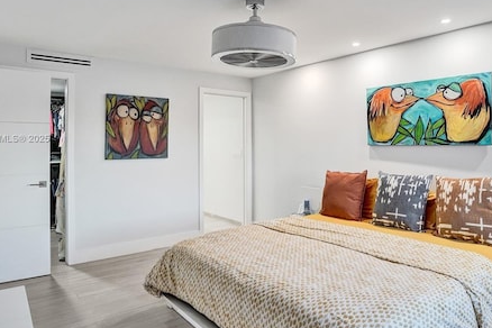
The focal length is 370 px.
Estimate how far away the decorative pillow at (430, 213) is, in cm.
331.1
